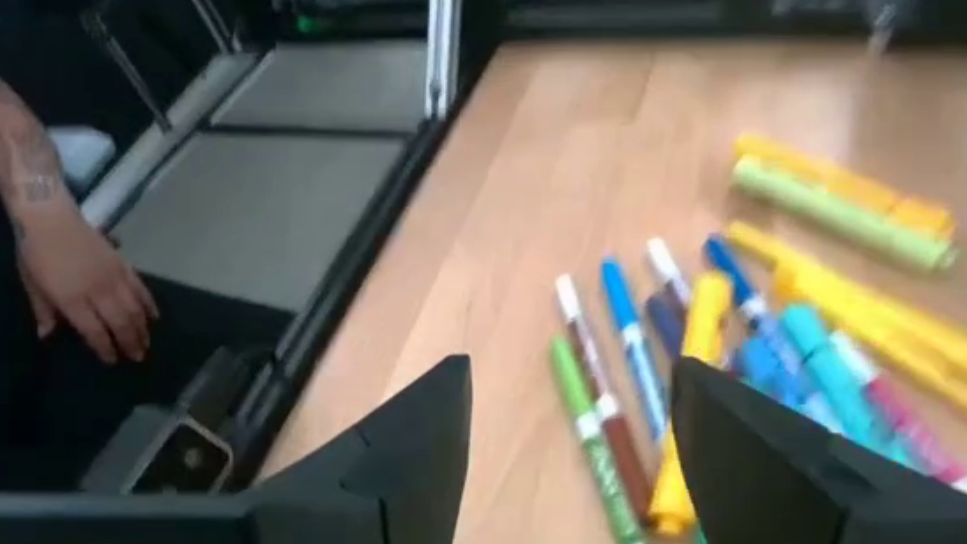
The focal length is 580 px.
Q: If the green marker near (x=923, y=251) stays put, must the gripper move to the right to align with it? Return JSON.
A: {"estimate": true}
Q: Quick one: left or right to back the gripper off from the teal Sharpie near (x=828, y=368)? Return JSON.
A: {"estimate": "left"}
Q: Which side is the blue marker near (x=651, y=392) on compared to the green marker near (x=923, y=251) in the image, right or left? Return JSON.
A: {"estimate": "left"}
